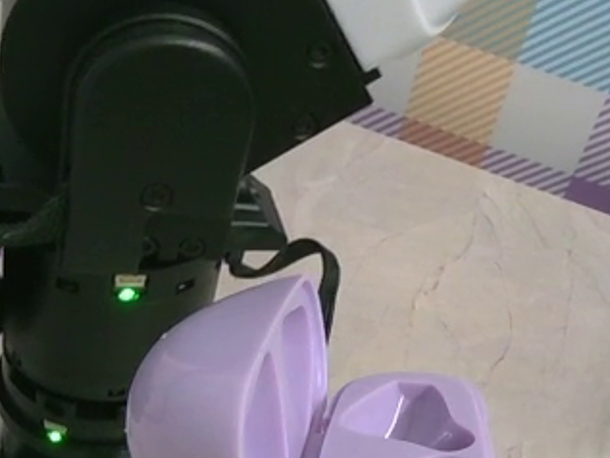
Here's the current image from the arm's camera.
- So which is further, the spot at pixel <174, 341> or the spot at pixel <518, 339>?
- the spot at pixel <518, 339>
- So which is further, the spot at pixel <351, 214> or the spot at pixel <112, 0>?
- the spot at pixel <351, 214>
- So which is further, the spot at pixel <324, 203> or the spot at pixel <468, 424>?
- the spot at pixel <324, 203>
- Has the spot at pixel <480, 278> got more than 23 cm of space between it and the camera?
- yes
